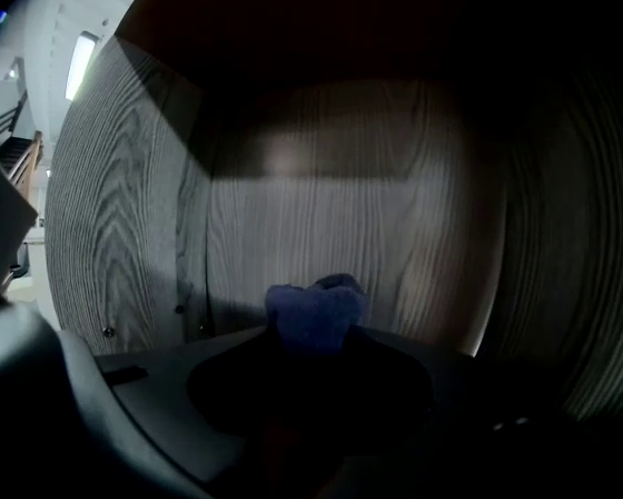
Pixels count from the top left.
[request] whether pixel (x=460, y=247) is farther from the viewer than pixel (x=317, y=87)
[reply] Nope.
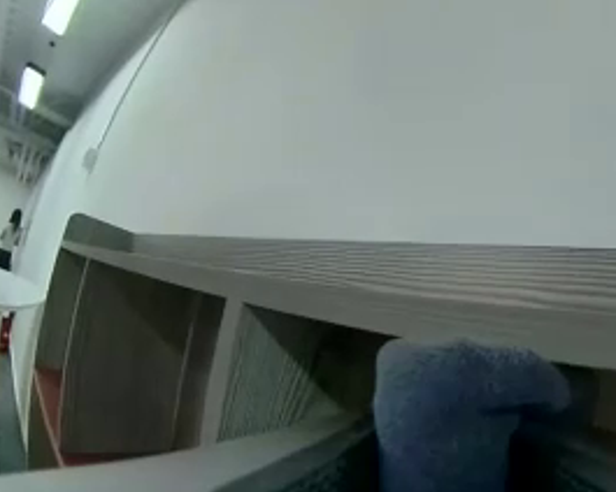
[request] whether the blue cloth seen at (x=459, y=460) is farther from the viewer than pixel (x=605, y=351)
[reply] Yep.
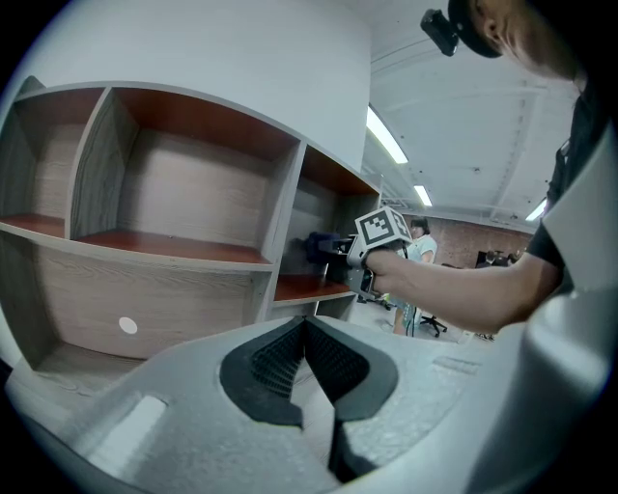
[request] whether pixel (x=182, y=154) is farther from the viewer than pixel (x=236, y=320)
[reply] Nope.
